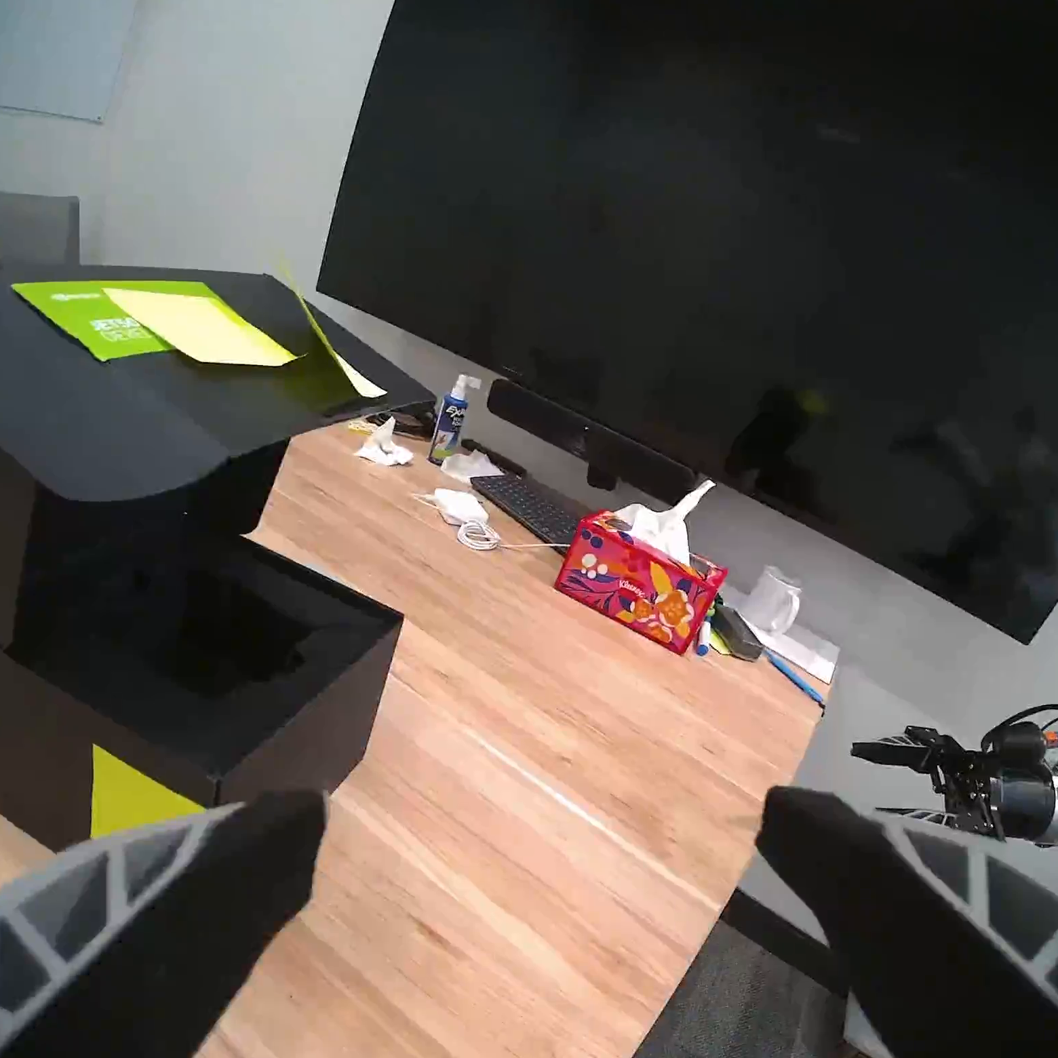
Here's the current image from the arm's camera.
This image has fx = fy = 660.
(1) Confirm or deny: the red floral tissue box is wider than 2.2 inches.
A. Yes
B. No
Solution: A
